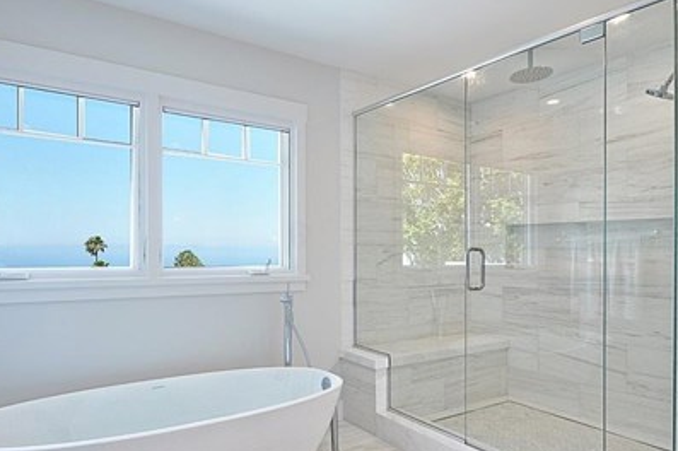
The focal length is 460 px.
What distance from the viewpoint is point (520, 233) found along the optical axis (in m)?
3.54

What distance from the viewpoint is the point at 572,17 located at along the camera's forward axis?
108 inches

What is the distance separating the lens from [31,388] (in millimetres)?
2280

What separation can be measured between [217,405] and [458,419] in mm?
1491

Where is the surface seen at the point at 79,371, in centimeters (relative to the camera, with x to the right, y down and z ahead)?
(-138, 78, 240)

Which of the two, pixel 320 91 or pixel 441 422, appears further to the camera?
pixel 320 91

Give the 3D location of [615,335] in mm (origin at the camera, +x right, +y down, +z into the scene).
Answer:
(1760, 708, 2932)

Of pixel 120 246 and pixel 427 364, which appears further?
pixel 427 364

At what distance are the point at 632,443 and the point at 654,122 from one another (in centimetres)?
185

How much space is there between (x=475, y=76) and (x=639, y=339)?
6.29 feet

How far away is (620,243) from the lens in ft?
9.41

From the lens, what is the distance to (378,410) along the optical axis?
3.02 meters

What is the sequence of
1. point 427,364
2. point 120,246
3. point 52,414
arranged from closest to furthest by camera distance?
point 52,414, point 120,246, point 427,364

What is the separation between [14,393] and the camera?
224 cm

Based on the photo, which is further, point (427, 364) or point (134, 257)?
point (427, 364)

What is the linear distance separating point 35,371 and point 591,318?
11.0 ft

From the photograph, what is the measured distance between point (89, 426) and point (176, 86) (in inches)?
75.3

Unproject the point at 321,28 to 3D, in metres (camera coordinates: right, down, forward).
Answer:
(-0.11, -1.18, 2.87)

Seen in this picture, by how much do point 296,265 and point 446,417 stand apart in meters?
1.40

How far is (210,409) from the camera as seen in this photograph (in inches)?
100

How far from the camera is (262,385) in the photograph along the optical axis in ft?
8.84

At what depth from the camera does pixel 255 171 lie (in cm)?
320

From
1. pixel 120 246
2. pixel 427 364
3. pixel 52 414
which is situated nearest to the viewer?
pixel 52 414
